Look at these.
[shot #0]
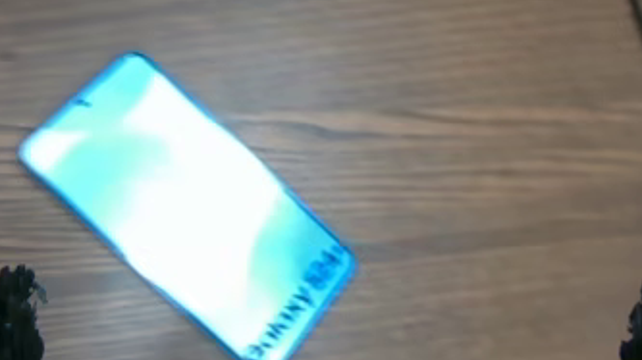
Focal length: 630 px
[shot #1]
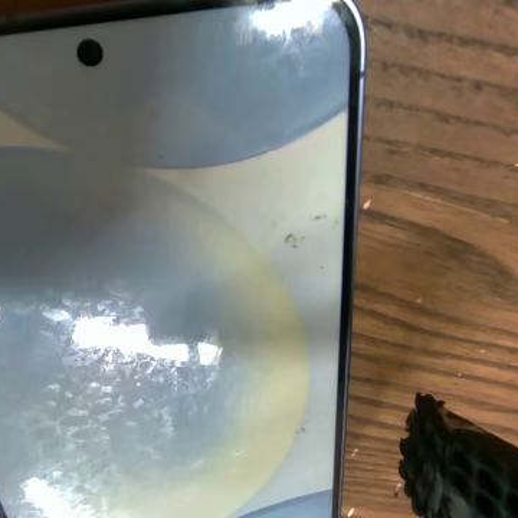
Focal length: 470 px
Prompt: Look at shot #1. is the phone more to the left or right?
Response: Left.

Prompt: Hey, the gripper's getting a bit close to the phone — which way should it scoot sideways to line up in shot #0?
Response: Left.

